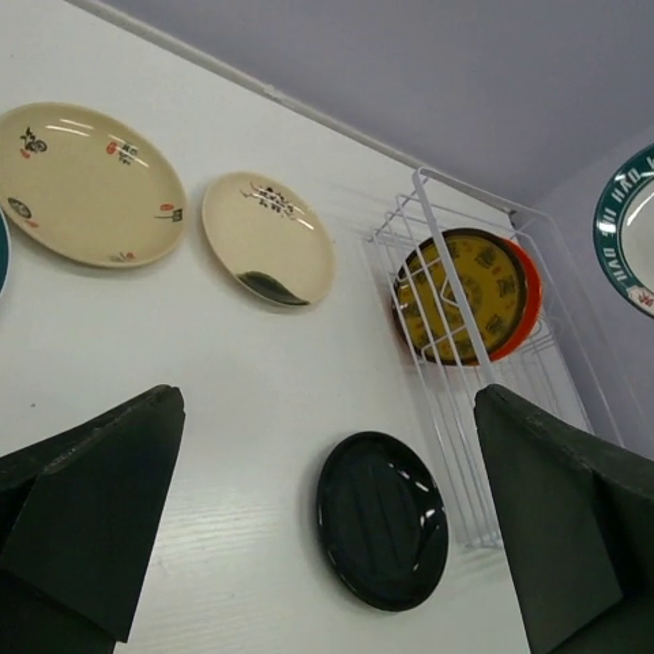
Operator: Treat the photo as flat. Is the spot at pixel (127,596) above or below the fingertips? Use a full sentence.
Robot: The spot at pixel (127,596) appears below the fingertips in the photo.
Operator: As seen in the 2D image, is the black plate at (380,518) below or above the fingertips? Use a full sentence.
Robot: In the 2D image, the black plate at (380,518) is below the fingertips.
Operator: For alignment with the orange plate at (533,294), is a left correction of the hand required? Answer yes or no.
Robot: no
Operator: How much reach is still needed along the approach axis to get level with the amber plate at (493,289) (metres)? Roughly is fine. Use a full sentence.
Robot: Along where the gripper points, the separation between its tips and the amber plate at (493,289) is 0.30 metres.
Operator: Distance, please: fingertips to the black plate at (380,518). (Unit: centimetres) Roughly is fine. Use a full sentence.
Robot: The Euclidean distance from the gripper fingertips to the black plate at (380,518) is 34 centimetres.
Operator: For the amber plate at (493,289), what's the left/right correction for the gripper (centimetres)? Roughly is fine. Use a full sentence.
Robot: To be in line with the amber plate at (493,289), the fingertips should slide 16 centimetres right.
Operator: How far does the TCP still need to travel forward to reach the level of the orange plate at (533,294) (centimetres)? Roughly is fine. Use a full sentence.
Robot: The fingertips would draw level with the orange plate at (533,294) after a forward move of 29 centimetres.
